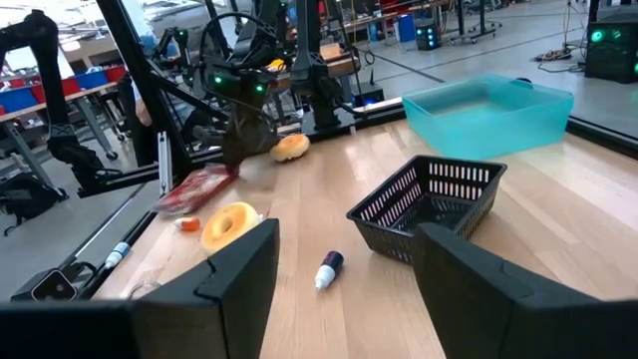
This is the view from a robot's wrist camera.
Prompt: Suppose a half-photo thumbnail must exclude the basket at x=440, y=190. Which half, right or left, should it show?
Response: left

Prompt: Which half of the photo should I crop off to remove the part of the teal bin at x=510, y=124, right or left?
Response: right

